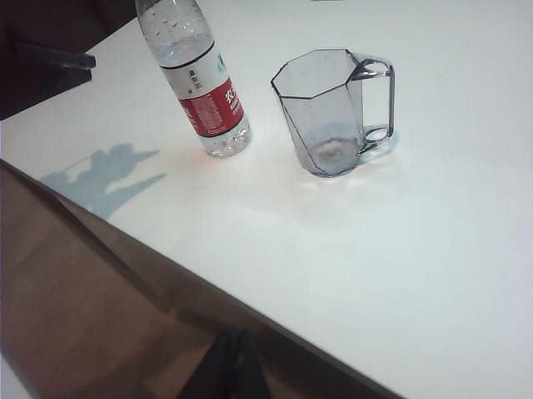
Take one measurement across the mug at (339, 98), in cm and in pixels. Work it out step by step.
Physical span: about 10.8 cm
Opposite edges: (322, 49), (360, 154)
Apparent span = sqrt((360 - 322)^2 + (154 - 49)^2) = 112 px
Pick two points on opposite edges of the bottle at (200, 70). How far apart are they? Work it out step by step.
Physical span: about 6.0 cm
Opposite edges: (170, 83), (223, 61)
Apparent span = sqrt((223 - 170)^2 + (83 - 61)^2) = 57 px
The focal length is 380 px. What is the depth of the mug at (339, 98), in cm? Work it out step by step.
Depth = focal length * physical span / apparent span = 380 * 10.8 / 112 = 36.6 cm
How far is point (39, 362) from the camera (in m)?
1.287
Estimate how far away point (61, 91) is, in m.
0.334
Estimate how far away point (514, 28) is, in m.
0.468
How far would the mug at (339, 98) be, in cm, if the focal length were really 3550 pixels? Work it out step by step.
Depth = focal length * physical span / apparent span = 3550 * 10.8 / 112 = 342.3 cm
